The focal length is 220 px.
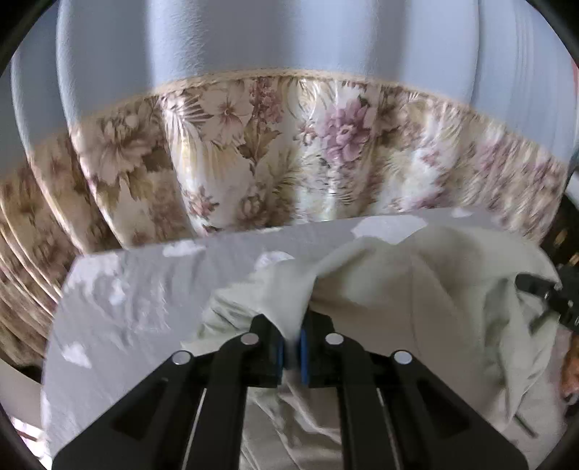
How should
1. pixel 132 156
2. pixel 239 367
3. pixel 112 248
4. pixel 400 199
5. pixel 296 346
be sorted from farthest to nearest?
pixel 400 199
pixel 112 248
pixel 132 156
pixel 296 346
pixel 239 367

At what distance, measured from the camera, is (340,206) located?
45.0 centimetres

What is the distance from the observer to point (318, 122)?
0.354 metres

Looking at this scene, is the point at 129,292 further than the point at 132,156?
No

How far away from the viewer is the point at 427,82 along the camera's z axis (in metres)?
0.306

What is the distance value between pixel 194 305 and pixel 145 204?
241 mm

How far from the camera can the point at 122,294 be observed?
0.894 ft

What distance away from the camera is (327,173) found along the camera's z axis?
0.407m

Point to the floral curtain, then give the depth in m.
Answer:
[253,145], 0.346 m

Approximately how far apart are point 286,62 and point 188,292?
382mm

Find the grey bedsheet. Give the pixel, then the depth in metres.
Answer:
(145, 289), 0.282 metres

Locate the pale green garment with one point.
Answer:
[416, 289]

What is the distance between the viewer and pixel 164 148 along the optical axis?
0.343 m

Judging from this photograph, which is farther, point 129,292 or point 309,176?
point 309,176

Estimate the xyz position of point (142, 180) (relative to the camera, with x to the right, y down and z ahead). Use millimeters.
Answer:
(-280, -108, 345)

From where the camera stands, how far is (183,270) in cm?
31.2

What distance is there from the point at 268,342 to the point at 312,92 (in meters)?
0.375

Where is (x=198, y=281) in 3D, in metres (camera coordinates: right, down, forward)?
(-0.132, 0.064, 0.298)

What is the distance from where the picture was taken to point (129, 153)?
0.296m

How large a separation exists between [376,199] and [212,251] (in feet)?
1.431
